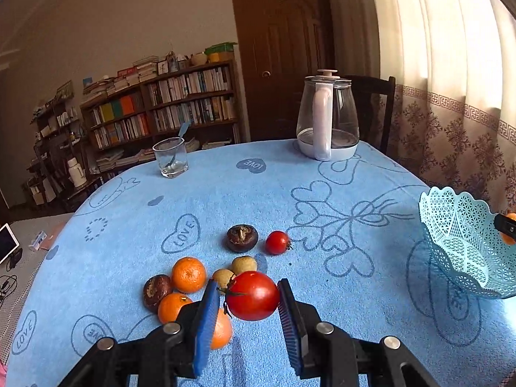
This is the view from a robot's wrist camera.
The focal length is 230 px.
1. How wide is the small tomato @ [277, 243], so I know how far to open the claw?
About 3 cm.
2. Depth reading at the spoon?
About 42 cm.
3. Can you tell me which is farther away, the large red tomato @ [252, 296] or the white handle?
The white handle.
